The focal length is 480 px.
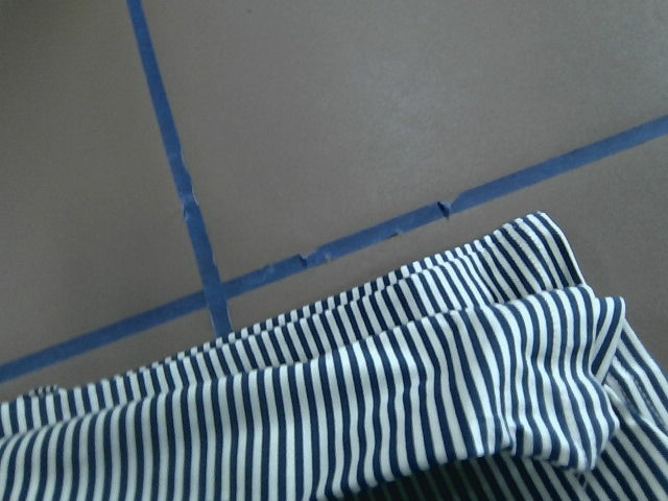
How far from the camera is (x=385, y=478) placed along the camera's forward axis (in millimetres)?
183

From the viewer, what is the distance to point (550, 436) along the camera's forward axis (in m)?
0.181

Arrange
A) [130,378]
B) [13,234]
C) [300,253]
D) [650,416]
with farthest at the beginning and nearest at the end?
[13,234], [300,253], [130,378], [650,416]

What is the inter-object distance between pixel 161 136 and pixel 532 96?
0.714 ft

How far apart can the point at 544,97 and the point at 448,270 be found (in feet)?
0.402

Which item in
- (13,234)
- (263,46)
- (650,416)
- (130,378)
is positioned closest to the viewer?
(650,416)

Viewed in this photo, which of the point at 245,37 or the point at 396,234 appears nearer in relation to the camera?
the point at 396,234

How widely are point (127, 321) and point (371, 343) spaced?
12.9 cm

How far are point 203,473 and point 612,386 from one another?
17.2 cm

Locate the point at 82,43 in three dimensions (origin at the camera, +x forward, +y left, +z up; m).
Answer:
(0.332, 0.174, 0.142)

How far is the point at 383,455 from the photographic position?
18.5 cm

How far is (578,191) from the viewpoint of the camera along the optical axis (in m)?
0.245

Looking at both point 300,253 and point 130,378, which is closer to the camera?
point 130,378

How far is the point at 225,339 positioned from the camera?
0.228 m

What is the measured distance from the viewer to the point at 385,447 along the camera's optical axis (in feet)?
0.612

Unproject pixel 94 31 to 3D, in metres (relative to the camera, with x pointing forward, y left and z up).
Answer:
(0.335, 0.168, 0.151)

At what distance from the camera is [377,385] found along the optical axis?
0.197 meters

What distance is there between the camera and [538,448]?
0.179m

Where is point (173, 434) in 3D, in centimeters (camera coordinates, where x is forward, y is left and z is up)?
(20.3, 6.8, -7.8)

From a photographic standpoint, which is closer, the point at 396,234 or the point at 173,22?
the point at 396,234

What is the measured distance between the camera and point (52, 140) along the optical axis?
302 millimetres

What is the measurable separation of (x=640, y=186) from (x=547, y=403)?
0.420 feet

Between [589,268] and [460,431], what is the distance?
0.107m
